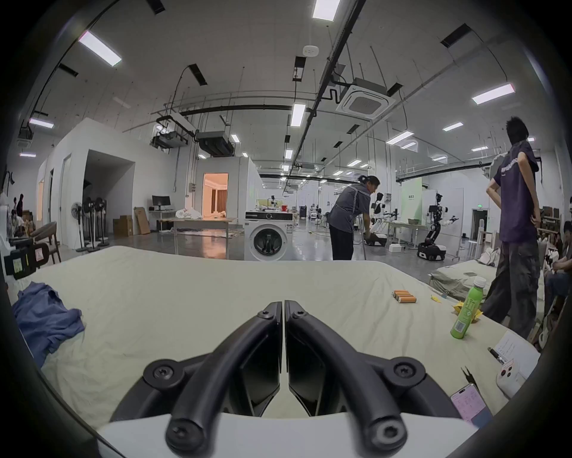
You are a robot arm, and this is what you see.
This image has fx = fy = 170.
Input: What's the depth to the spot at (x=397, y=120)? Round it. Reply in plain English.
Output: The distance from the camera to the spot at (x=397, y=120) is 5.2 m.
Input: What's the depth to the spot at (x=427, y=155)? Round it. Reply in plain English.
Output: The distance from the camera to the spot at (x=427, y=155) is 6.4 m.
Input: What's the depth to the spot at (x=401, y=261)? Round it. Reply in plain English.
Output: The distance from the camera to the spot at (x=401, y=261) is 2.9 m.
